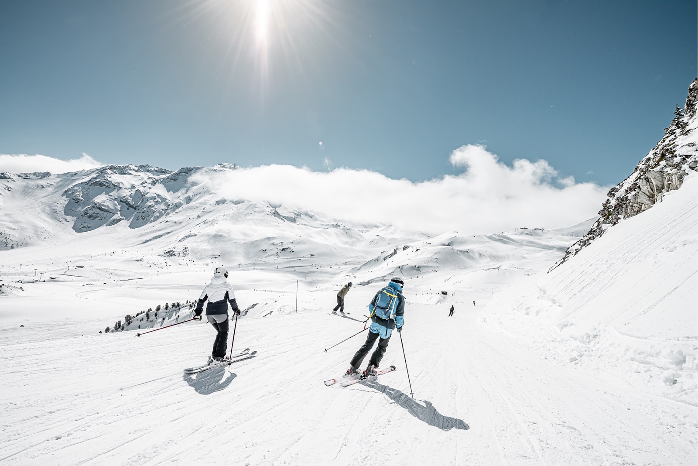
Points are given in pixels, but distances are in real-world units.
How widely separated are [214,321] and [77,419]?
9.34 feet

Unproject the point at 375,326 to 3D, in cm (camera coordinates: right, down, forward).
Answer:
(61, 212, 638)

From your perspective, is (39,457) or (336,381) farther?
(336,381)

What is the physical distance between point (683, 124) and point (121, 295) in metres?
77.3

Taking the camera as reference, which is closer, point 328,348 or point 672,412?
point 672,412

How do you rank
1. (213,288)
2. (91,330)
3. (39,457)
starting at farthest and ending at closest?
(91,330)
(213,288)
(39,457)

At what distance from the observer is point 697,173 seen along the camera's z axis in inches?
584

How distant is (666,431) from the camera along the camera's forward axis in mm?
4809

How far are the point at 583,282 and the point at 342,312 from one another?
11975 millimetres

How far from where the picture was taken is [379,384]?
621 centimetres

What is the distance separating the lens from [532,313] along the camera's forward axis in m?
12.6

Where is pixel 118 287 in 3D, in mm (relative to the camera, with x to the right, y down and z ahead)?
(-60897, 14346, 73938)

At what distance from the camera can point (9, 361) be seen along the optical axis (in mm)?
6043

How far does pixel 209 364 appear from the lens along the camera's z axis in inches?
254

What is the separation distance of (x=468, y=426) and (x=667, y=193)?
19977 millimetres

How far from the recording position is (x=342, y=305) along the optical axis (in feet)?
56.2

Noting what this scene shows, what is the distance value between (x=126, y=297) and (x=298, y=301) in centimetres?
3368

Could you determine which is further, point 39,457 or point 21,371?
point 21,371

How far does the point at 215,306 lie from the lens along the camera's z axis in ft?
22.3

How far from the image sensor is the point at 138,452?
11.6 ft

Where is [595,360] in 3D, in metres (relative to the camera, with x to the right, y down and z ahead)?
(6.92, 3.59, 7.87)

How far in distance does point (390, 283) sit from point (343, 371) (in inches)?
98.0

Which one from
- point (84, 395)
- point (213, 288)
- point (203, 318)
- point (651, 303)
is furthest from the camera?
point (203, 318)
